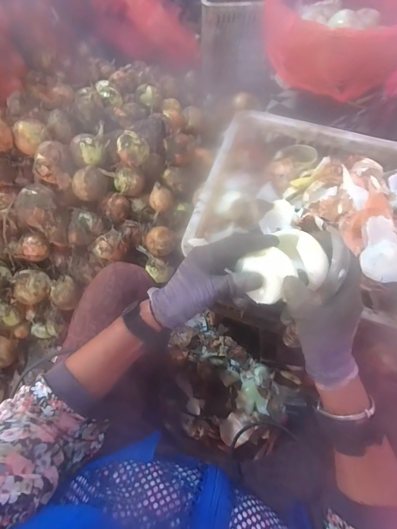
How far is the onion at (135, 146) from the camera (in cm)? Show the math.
Opposite edges: (132, 131), (132, 166)
Actual size ≈ 9.0 cm
Size in the image = 166 - 131 = 35 px
Focal length ≈ 290 px
Depth = focal length × actual size / size in the image = 290 × 9.0 / 35 = 74.6 cm
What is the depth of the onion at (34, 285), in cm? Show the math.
Opposite edges: (12, 287), (50, 287)
Actual size ≈ 9.7 cm
Size in the image = 50 - 12 = 38 px
Depth = focal length × actual size / size in the image = 290 × 9.7 / 38 = 74.0 cm
